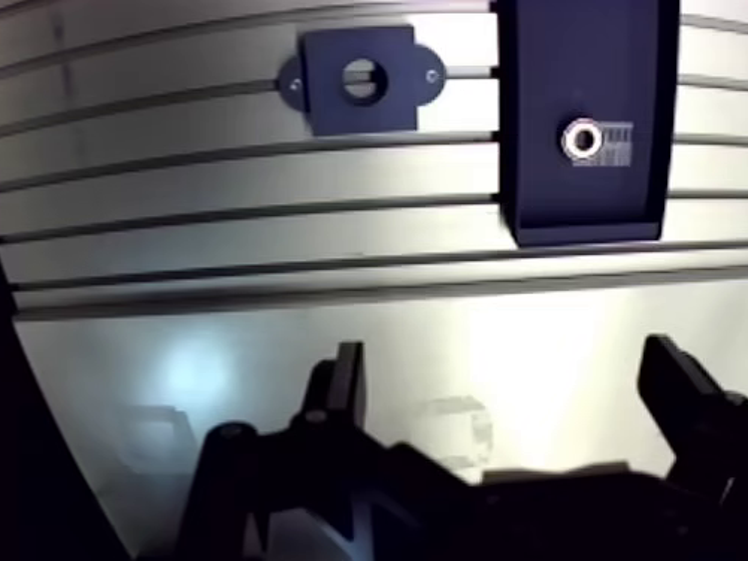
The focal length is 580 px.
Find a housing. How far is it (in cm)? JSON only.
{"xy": [378, 109], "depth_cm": 38.3}
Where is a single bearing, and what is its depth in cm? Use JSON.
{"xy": [583, 140], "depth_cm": 41.6}
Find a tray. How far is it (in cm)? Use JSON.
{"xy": [583, 202], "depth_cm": 44.2}
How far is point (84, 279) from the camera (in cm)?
46.3
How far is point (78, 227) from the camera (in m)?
0.439
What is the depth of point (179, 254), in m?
0.455
